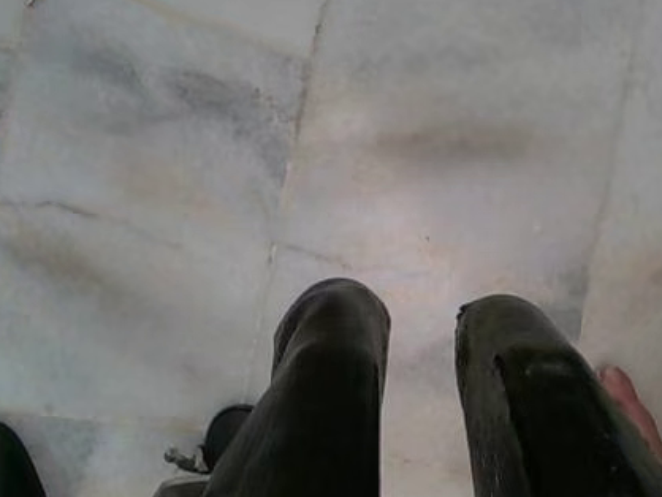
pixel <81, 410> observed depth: 654 millimetres
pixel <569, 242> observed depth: 663 millimetres
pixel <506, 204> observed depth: 667 millimetres
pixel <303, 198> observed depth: 668 millimetres
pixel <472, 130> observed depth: 673 millimetres
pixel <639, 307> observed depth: 657 millimetres
